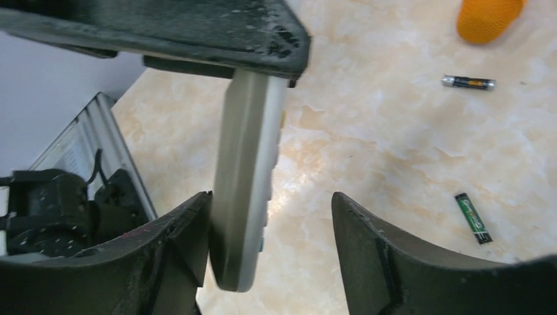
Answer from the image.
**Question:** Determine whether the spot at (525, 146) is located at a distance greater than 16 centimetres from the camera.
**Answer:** Yep

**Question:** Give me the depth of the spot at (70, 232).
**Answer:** About 29.5 centimetres

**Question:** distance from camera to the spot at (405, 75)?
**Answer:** About 30.3 centimetres

